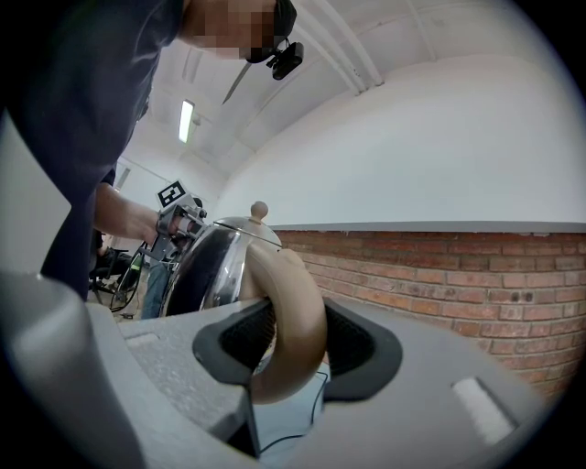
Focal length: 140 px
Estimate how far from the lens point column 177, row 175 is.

approx. 249.0 centimetres

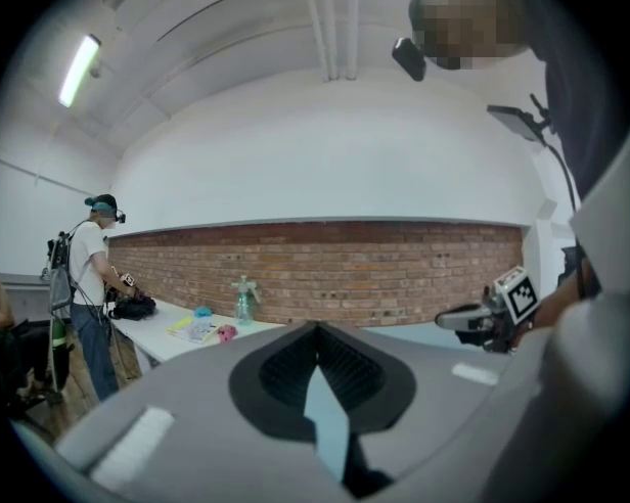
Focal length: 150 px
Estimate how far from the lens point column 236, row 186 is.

approx. 88.3 centimetres

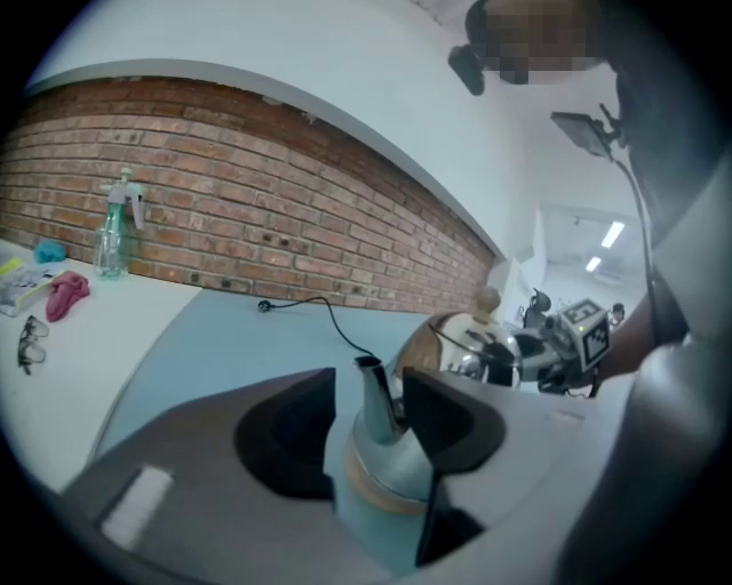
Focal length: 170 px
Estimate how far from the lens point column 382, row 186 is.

approx. 66.1 centimetres

